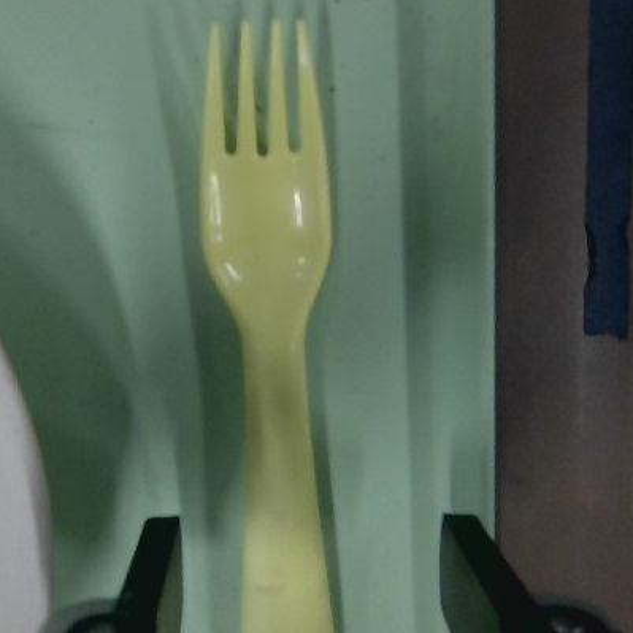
(1) On which side, left or right, of the fingers is the pale green rectangular tray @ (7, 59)?
Solution: left
(2) What's the tool-frame vertical offset between the gripper's line and the fork? [centimeters]
Solution: up by 7.6 cm
(3) What distance separates the fork from the camera? [centimeters]
Solution: 14.9 cm
(4) The pale green rectangular tray: does the gripper go up or down in its camera picture to point straight at it?
Solution: up
(5) which way to nudge the arm for the fork, left or right
Solution: left
